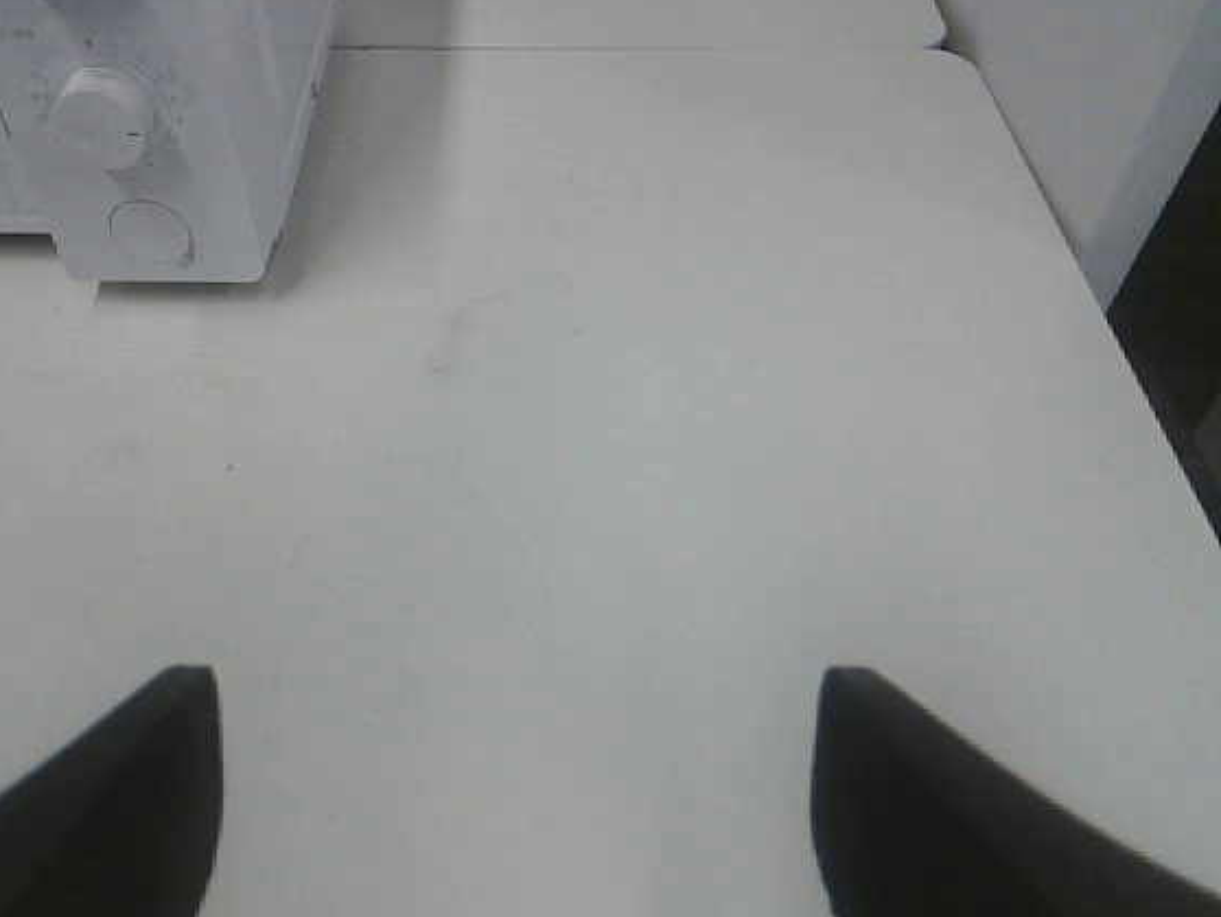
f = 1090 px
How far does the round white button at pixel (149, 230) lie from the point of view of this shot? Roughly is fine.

49 cm

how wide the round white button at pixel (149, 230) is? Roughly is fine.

4 cm

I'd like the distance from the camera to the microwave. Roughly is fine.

43 cm

